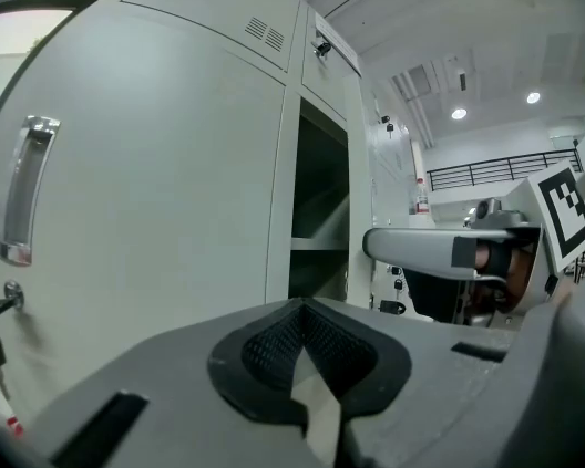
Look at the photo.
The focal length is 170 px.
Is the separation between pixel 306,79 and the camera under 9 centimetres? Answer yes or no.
No.
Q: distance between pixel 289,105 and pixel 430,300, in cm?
Looks like 27.3 centimetres.
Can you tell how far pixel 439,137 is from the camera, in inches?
Somewhere near 167.3 inches.
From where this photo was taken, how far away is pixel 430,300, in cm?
I'd estimate 11.5 centimetres.
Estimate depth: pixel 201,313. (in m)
About 0.128 metres.
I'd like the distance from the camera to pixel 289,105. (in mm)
Around 189 millimetres.
